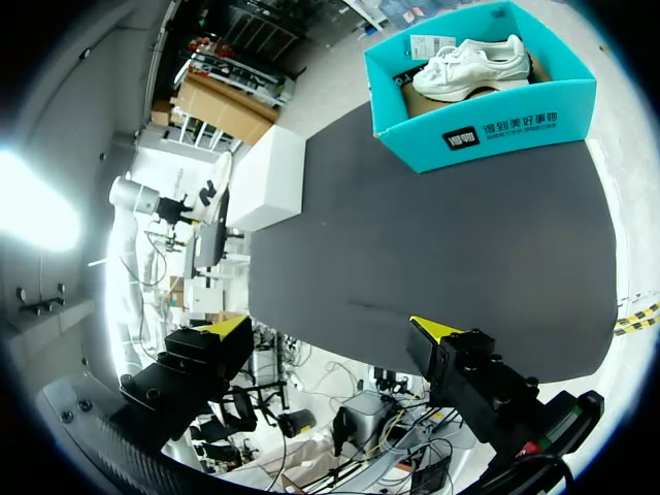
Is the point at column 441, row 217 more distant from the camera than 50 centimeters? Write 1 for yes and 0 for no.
0
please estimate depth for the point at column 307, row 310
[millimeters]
I'd estimate 614 millimeters.
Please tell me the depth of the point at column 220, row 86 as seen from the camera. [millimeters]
About 2266 millimeters from the camera.
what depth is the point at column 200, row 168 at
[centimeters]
The camera is 415.9 centimeters from the point at column 200, row 168.
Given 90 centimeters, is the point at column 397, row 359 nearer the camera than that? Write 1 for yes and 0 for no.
1
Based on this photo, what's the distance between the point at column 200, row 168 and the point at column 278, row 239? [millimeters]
Best guess: 4712 millimeters.
